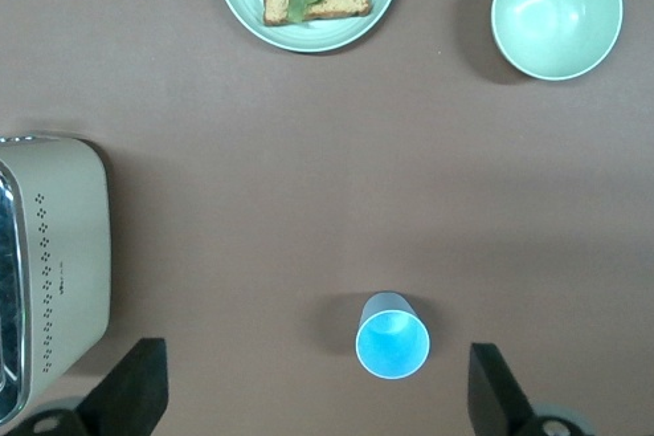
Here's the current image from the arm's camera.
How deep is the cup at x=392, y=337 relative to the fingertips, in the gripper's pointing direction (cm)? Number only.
41.0
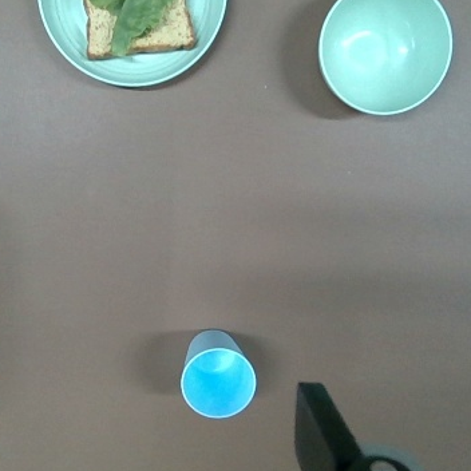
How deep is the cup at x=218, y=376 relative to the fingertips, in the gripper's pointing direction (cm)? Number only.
40.6
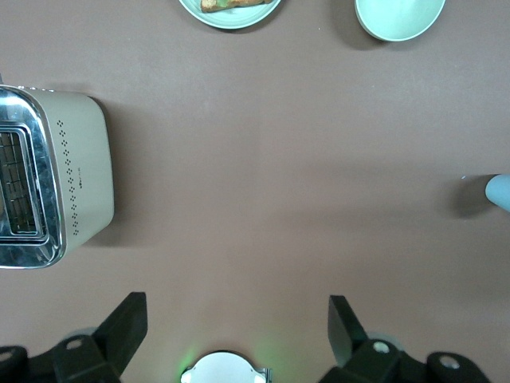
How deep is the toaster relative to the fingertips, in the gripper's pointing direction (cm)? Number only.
25.2
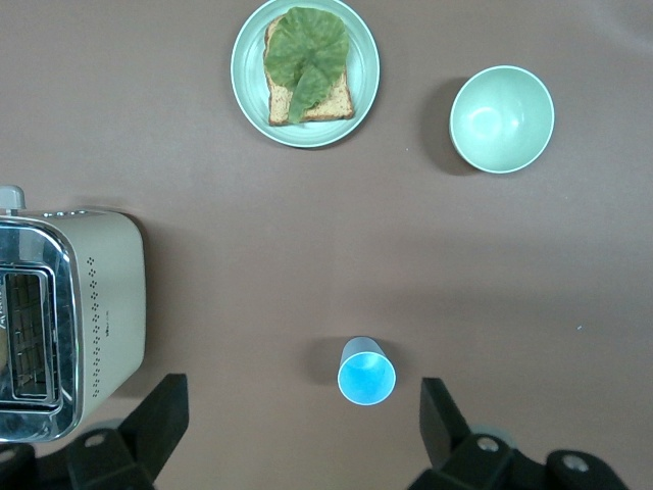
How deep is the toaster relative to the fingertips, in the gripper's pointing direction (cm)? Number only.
24.8
